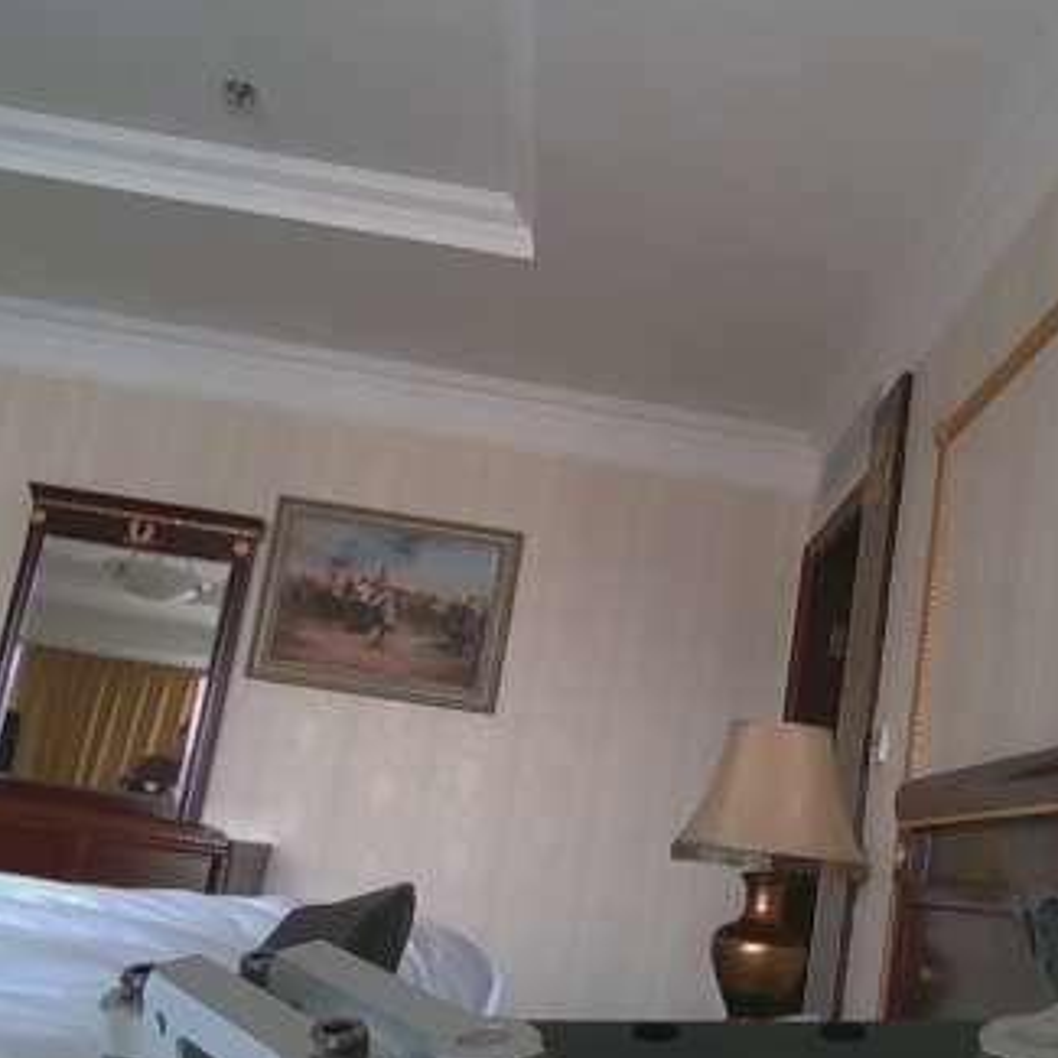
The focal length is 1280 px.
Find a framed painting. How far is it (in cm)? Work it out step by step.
Location: (379, 607)
Opposite edges: (264, 586), (505, 623)
Apparent size = √((505 - 264)² + (623 - 586)²) = 244 px
Real size ≈ 75.8 cm
Distance = focal length · real size / apparent size = 1280 · 75.8 / 244 = 397.6 cm
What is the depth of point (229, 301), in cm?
379.6
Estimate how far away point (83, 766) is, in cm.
379.2
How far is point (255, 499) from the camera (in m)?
4.03
